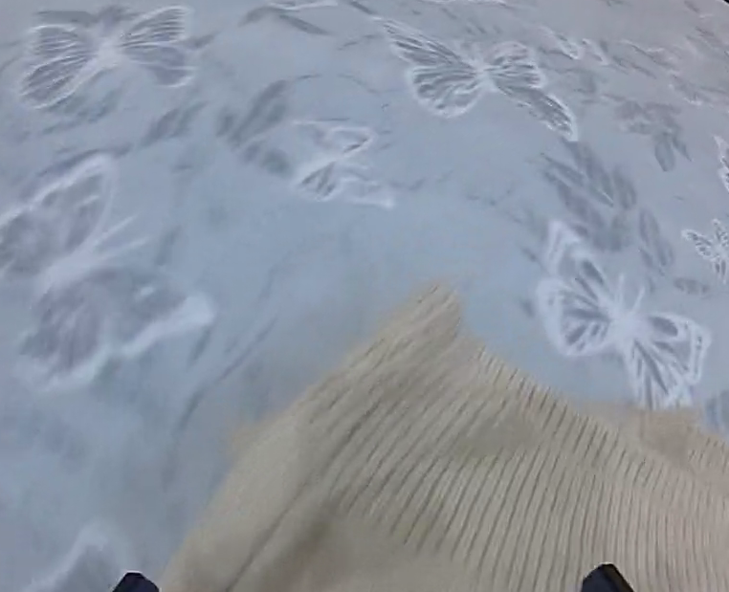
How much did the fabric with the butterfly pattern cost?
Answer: The photo can't tell us what the butterfly fabric cost.
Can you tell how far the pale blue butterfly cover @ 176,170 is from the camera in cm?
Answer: Approx. 27.6 cm.
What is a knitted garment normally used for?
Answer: It is normally worn to keep the body warm.
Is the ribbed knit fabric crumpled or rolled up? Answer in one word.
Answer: Crumpled
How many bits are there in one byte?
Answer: Eight bits
